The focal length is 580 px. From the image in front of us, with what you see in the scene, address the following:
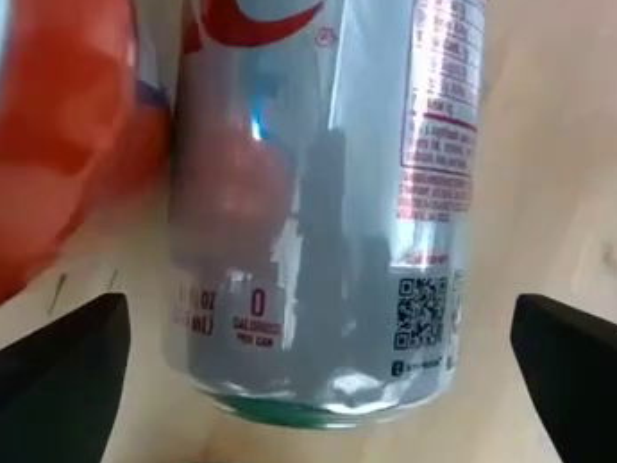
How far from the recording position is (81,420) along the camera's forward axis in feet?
0.274

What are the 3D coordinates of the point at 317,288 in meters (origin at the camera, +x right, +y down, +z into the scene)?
(0.001, 0.010, 0.100)

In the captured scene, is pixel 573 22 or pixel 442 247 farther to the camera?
pixel 573 22

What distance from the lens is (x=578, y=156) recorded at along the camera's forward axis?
17.6 centimetres

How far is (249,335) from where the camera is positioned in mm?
102

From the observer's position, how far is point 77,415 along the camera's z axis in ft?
0.269

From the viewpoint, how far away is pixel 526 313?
0.342 feet

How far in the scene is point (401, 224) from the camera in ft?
0.336

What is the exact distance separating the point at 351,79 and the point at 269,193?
0.024m

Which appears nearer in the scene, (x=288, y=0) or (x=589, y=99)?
(x=288, y=0)

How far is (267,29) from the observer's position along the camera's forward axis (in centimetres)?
9.9

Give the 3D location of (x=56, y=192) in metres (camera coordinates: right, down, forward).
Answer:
(-0.024, -0.004, 0.053)

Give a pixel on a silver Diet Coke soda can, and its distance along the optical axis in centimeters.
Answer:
(322,177), 9.9 centimeters

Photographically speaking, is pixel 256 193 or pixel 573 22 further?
pixel 573 22

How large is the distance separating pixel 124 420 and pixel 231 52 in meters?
0.107

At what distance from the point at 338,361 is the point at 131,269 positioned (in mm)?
77

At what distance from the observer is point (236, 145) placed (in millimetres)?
102

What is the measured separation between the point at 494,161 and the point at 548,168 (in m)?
0.017
